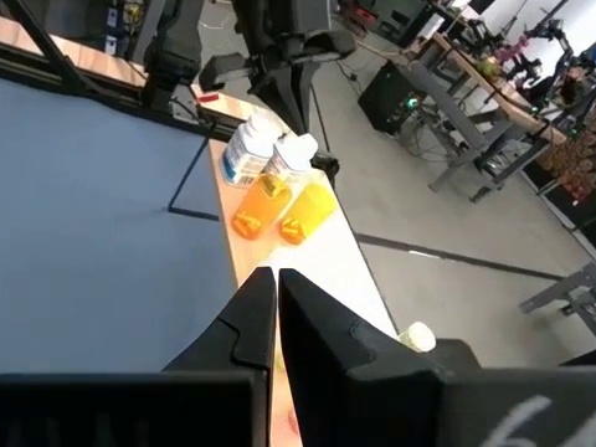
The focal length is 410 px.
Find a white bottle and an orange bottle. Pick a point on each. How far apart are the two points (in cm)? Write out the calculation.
White bottle: pixel (250, 149), depth ≈ 45.4 cm
Orange bottle: pixel (268, 194), depth ≈ 41.7 cm
Difference in the image plane ≈ 5.6 cm
Depth difference = 45.4 − 41.7 = 3.7 cm
Straight-line distance = √(difference in the image plane² + depth difference²) = √(5.6² + 3.7²) = 6.7 cm
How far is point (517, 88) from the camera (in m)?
3.456
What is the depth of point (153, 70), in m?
0.688
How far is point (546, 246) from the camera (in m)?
3.745
